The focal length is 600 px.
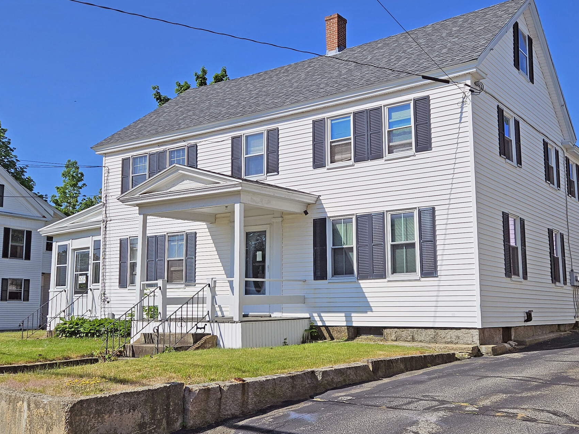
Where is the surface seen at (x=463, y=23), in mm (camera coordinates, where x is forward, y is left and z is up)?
(17051, -4952, 5512)

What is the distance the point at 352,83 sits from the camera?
16.0m

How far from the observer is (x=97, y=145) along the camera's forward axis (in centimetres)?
2119

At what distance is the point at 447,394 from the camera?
7797 mm

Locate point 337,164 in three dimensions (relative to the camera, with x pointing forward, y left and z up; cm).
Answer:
(1575, -126, 138)

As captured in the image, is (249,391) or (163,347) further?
(163,347)

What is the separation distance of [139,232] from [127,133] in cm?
626

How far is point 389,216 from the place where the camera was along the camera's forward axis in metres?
14.7

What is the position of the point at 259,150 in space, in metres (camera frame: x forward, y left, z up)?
(17.56, 0.89, 1.94)

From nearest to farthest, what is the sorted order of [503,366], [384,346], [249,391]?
1. [249,391]
2. [503,366]
3. [384,346]

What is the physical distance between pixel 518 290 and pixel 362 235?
14.2ft

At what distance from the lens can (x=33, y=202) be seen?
31.9 meters

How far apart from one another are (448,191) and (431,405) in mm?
7531

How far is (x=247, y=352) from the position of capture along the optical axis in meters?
11.2

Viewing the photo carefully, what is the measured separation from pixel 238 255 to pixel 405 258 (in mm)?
3996

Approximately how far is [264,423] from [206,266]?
37.5ft

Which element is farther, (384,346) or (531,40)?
(531,40)

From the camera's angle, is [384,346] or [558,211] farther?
[558,211]

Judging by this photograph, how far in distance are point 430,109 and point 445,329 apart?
5.19 metres

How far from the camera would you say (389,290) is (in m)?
14.4

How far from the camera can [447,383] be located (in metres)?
8.69

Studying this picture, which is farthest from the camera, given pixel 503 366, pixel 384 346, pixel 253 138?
pixel 253 138

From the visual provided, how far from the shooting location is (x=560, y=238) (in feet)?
62.8
